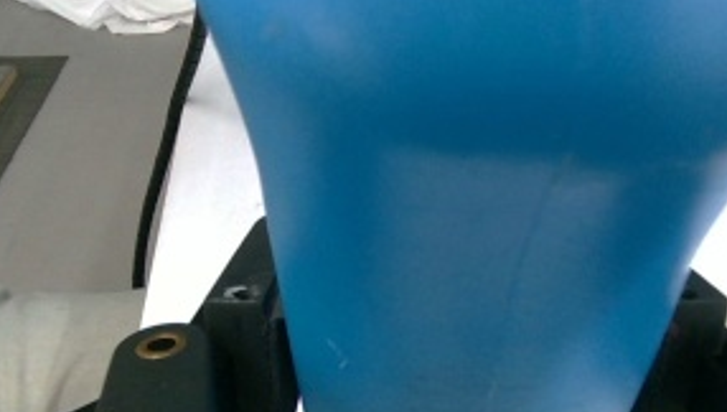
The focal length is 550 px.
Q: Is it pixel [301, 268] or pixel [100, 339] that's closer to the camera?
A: pixel [301, 268]
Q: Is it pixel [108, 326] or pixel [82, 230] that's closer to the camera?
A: pixel [108, 326]
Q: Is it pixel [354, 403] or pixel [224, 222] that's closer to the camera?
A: pixel [354, 403]
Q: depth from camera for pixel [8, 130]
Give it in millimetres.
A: 1456
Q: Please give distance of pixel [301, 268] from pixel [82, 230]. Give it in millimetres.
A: 1316
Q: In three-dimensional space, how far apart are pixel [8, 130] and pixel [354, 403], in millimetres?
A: 1670
